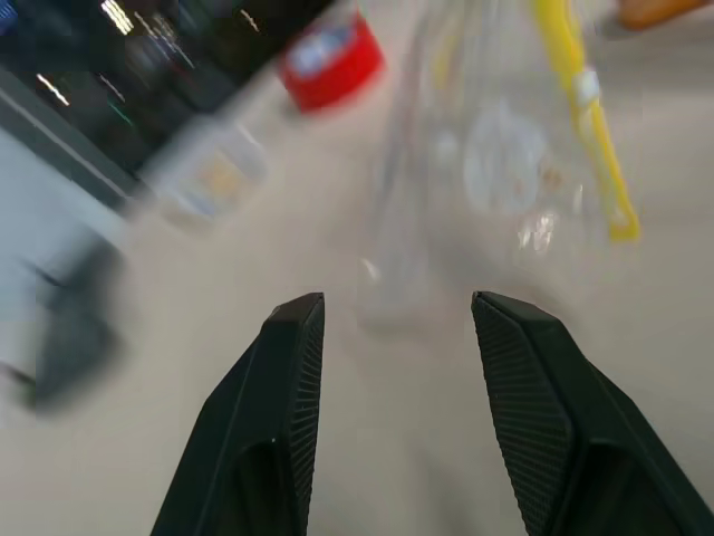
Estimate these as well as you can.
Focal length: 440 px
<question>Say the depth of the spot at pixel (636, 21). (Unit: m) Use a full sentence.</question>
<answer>The spot at pixel (636, 21) appears at a camera distance of 0.28 meters.</answer>
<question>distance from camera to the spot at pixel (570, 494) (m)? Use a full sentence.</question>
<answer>Along the camera's viewing axis, the spot at pixel (570, 494) is 0.06 meters out.</answer>
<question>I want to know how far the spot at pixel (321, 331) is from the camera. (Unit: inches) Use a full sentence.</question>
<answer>The spot at pixel (321, 331) sits 4 inches from the camera.</answer>
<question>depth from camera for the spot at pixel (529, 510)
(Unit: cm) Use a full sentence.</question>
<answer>The range from the camera to the spot at pixel (529, 510) is 7 centimeters.</answer>
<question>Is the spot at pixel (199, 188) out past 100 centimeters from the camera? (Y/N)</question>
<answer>N</answer>
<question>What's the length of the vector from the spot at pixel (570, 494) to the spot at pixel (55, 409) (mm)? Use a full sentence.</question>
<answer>A string stretched from the spot at pixel (570, 494) to the spot at pixel (55, 409) would measure 406 millimeters.</answer>
